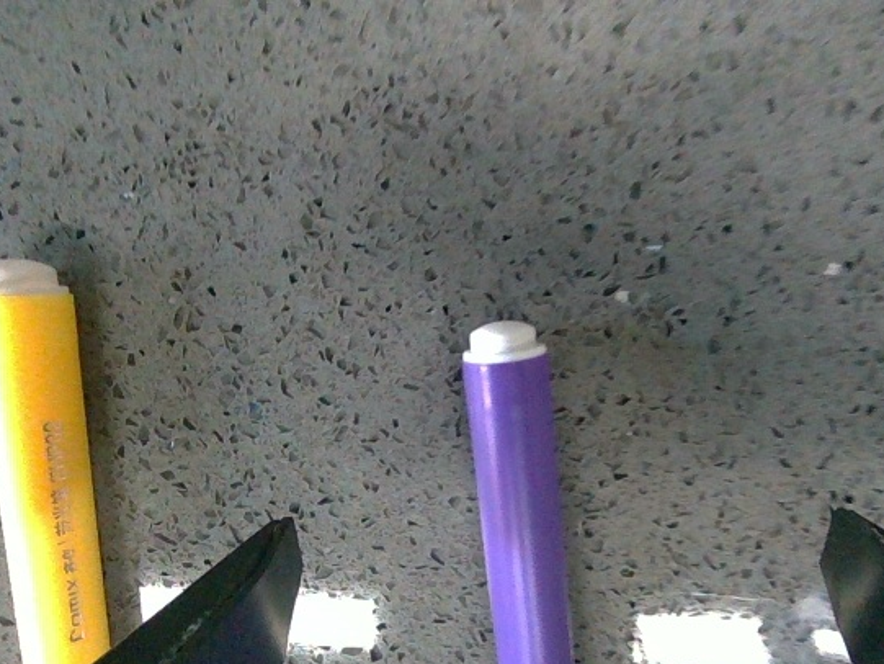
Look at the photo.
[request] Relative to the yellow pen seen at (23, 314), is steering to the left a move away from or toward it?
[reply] Toward.
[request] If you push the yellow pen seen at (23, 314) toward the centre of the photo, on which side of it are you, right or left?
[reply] Left.
